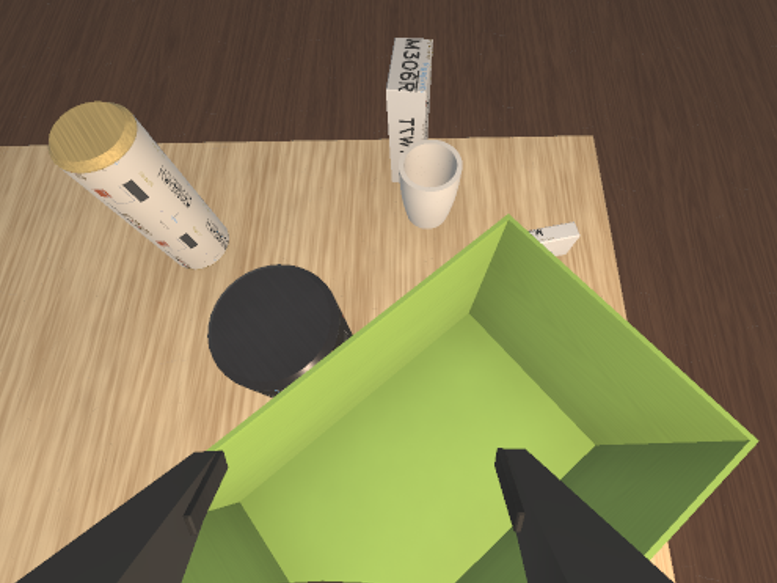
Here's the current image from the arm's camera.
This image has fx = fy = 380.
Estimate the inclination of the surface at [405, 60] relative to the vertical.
90 deg
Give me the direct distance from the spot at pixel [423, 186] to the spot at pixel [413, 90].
87mm
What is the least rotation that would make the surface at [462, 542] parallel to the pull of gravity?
90 deg
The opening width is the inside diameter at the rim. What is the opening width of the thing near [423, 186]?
42mm
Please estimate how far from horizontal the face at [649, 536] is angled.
89 deg
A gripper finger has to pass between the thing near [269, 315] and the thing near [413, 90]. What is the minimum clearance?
150mm
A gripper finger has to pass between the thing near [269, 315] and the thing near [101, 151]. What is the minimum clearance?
96mm
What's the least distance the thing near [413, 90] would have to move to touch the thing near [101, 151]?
160mm
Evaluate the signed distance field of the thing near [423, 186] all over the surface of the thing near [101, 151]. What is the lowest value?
158mm
